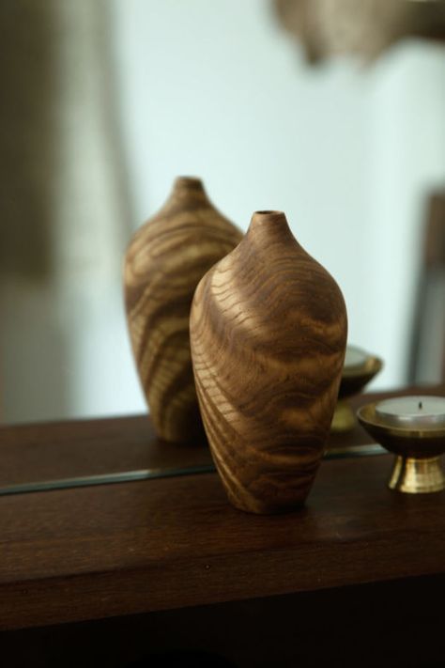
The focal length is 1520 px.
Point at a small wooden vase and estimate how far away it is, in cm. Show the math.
Position in the image: (267, 364)
Opposite edges: (267, 510), (269, 211)
Size in pixels = √((269 − 267)² + (510 − 211)²) = 299 px
Real size ≈ 12.4 cm
Depth = focal length × real size ÷ size in pixels = 1520 × 12.4 ÷ 299 = 63.0 cm
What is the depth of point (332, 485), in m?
0.69
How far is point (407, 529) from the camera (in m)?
0.64
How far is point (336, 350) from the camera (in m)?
0.63
